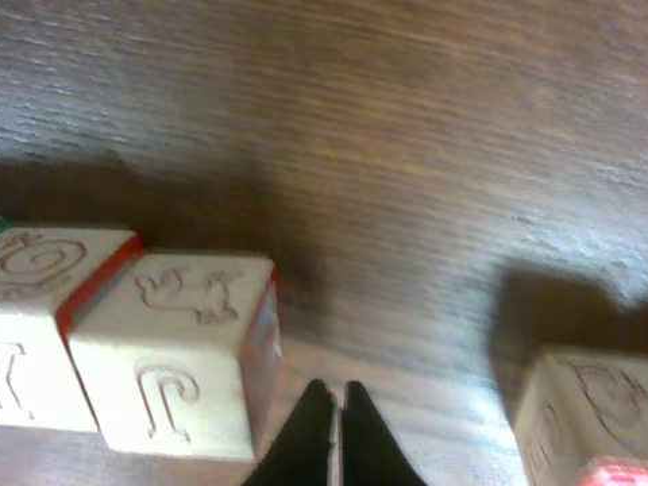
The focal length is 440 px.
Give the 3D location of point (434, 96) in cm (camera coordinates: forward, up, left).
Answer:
(7.8, 2.6, -2.0)

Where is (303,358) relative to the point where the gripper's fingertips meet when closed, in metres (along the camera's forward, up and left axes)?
(0.016, 0.006, 0.007)

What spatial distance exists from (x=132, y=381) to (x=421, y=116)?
0.069m

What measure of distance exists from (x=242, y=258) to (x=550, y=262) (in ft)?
0.214

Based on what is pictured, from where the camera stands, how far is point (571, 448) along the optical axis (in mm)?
83

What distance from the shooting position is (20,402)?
0.271ft

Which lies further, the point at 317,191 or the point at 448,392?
the point at 448,392

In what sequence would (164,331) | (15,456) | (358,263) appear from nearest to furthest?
1. (164,331)
2. (358,263)
3. (15,456)

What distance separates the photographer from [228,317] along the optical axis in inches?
3.04

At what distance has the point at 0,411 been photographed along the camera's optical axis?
8.5 centimetres

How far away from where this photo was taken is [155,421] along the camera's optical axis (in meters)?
0.080

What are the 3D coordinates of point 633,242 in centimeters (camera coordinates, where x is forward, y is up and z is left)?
(8.7, 0.0, -6.3)

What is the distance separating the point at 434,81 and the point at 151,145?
0.056 meters

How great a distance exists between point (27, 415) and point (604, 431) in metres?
0.109

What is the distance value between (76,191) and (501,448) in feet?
0.409

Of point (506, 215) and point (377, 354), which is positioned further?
point (377, 354)

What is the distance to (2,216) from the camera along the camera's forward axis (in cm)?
10.0

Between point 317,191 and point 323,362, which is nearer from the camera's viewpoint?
point 317,191

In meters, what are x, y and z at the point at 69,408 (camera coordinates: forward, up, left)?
(0.082, -0.031, 0.047)

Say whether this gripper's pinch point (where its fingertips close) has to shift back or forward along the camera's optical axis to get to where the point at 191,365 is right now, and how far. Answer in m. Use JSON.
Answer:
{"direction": "back", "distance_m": 0.022}

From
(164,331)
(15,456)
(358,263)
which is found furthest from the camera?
(15,456)

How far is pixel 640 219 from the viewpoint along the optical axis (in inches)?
3.32

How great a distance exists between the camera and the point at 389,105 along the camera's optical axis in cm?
8.0

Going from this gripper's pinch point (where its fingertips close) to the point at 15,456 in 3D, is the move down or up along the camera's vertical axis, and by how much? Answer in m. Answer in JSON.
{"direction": "down", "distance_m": 0.035}

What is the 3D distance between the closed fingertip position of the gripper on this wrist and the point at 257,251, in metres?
0.037

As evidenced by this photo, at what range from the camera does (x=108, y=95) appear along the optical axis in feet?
0.278

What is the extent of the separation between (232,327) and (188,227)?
0.031m
